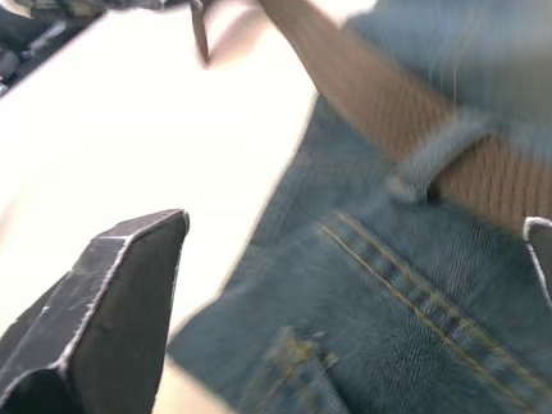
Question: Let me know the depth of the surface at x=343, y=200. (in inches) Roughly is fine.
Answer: About 8 inches from the camera.

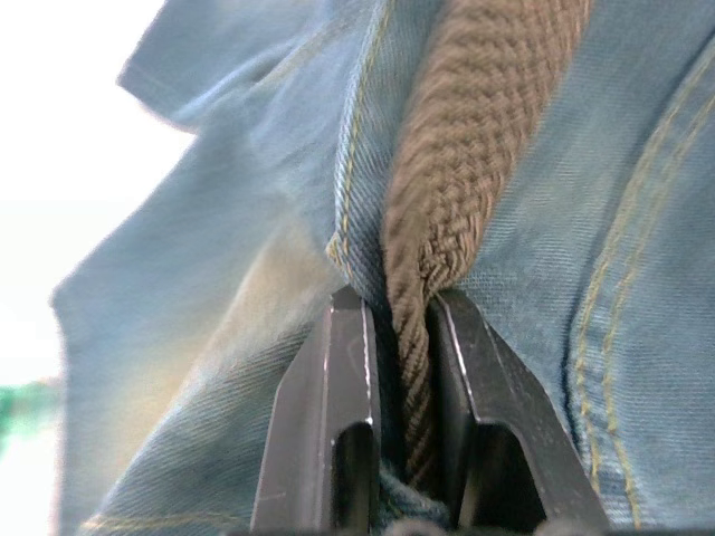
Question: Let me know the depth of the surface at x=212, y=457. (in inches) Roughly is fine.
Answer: About 4 inches from the camera.

